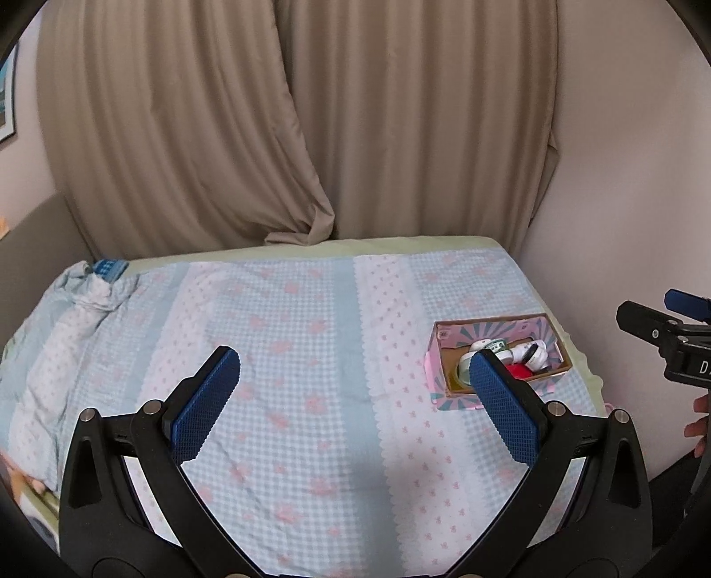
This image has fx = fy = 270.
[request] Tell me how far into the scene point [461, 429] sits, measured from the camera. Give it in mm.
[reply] It's roughly 464mm from the lens.
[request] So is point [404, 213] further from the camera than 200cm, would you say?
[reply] no
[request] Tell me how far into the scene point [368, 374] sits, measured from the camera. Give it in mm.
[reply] Estimated at 582mm.
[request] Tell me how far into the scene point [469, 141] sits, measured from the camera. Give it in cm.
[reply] It's 81.2cm away.
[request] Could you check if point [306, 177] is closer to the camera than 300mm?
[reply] no
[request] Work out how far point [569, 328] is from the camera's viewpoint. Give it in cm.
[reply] It's roughly 74.2cm from the lens.
